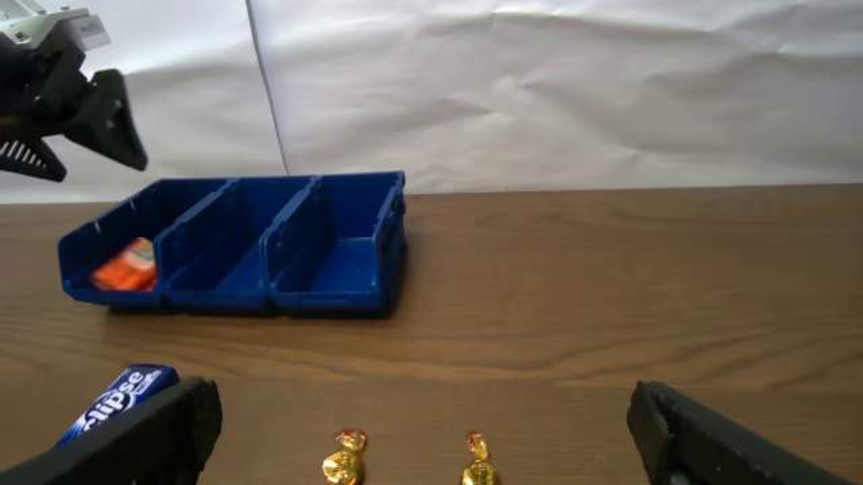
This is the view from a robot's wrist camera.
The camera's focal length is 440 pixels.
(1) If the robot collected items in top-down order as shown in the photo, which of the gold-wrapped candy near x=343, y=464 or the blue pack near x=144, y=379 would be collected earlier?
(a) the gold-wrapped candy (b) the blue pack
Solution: b
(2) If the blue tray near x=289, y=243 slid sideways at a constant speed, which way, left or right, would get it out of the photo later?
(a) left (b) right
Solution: b
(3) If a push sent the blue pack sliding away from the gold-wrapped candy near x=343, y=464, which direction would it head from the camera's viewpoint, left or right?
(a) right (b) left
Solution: b
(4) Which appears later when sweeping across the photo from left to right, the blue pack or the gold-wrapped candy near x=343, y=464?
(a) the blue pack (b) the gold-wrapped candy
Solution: b
